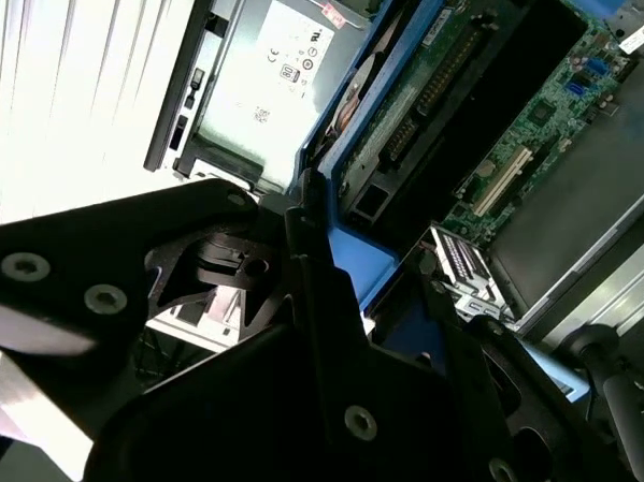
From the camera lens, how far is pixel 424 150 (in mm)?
123

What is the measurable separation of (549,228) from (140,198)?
1.323 ft

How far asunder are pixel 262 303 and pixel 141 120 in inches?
16.50

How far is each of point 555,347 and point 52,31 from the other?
2.374 ft

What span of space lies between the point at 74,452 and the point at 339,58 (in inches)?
10.42

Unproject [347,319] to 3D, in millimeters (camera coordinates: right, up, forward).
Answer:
(5, -16, 85)

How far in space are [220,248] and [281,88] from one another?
210 millimetres

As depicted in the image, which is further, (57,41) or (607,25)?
(57,41)

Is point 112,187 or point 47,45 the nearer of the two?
point 47,45

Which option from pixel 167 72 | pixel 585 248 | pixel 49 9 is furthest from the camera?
pixel 49 9

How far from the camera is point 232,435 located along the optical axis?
62 millimetres

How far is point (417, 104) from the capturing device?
0.124 meters

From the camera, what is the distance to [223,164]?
304mm

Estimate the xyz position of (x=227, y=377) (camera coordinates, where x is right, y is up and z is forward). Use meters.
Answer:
(-0.016, -0.023, 0.070)

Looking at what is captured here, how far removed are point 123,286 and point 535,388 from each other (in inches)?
3.85

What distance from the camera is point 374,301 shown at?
13.8cm

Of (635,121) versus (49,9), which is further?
(49,9)

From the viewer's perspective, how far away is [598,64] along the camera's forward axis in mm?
398

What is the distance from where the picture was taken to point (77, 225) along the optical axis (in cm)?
7.8

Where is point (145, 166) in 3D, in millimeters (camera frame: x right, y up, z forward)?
(-125, 53, 302)

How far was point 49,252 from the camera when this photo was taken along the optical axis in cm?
7.0

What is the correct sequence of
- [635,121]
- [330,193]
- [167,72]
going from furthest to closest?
[635,121] → [167,72] → [330,193]

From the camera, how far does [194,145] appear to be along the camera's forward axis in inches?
11.76
